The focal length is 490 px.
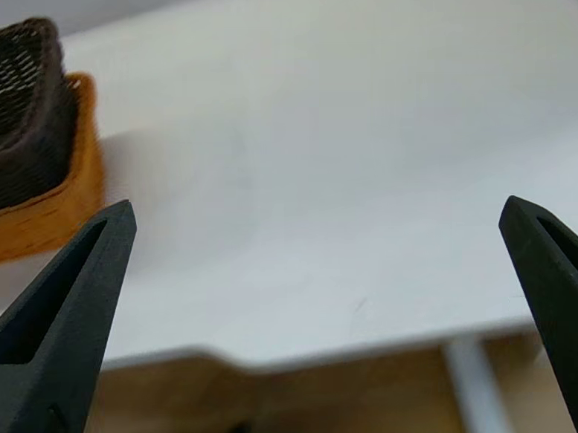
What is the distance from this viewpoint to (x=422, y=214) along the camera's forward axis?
395 millimetres

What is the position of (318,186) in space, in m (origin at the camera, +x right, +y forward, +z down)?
(0.024, 0.428, -0.025)

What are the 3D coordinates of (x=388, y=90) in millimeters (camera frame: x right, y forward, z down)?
(94, 476, -120)

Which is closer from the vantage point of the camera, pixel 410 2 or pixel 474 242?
pixel 474 242

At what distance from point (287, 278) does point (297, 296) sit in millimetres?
20

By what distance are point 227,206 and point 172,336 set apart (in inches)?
5.01

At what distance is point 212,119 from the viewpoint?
1.629ft

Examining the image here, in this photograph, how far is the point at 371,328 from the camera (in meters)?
0.344

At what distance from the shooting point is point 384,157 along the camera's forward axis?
434 millimetres

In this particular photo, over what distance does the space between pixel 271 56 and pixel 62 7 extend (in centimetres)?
33.6

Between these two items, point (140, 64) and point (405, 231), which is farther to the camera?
point (140, 64)

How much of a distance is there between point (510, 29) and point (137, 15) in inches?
18.20

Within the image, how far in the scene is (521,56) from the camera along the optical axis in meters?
0.474

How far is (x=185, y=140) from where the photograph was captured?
0.488 meters

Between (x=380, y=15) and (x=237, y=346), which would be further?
(x=380, y=15)

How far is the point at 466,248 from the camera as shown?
372 mm

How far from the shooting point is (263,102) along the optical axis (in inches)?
19.50

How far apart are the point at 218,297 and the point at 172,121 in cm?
21.9

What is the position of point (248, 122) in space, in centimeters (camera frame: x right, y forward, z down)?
(-4.2, 48.5, -9.4)

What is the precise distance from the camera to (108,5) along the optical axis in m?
0.644

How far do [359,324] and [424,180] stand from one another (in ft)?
0.456
